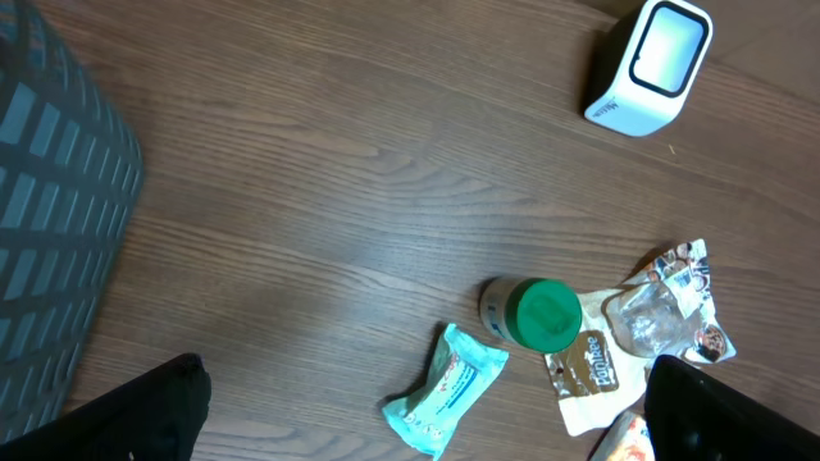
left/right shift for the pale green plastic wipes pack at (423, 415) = 1.1 cm to the right
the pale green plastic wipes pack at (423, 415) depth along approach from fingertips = 20.1 cm
